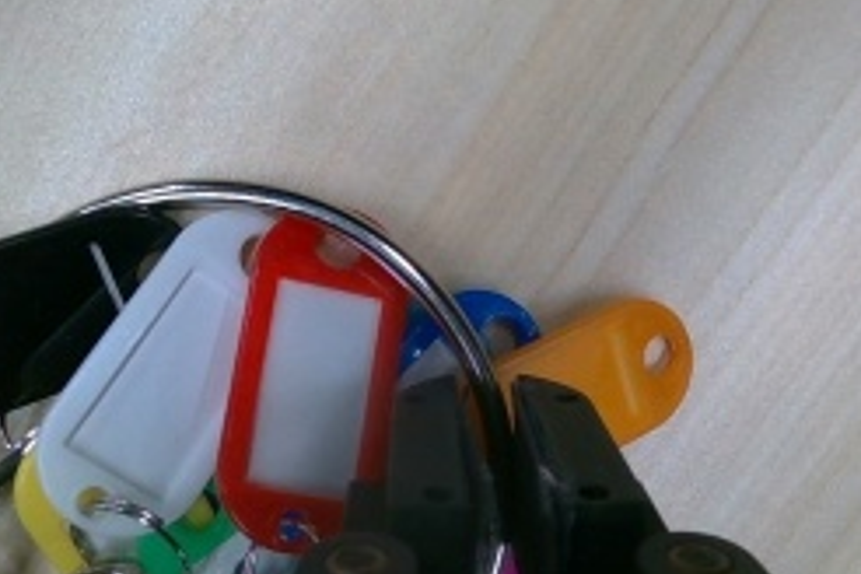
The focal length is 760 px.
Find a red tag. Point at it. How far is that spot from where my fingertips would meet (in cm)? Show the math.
Where the fingertips would meet: at (478, 442), depth ≈ 11.4 cm
Red tag: at (327, 302), depth ≈ 8.6 cm
Ahead = object depth - fingertip depth = 8.6 - 11.4 = -2.8 cm
Right of the fingertips ≈ -1.9 cm
Down from the fingertips ≈ -1.8 cm
Straight-line distance = sqrt(ahead^2 + right^2 + down^2) = sqrt((-2.8)^2 + (-1.9)^2 + (-1.8)^2) = 3.8 cm
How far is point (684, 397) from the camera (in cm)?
12.0
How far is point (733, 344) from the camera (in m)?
0.126
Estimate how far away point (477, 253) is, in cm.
11.5
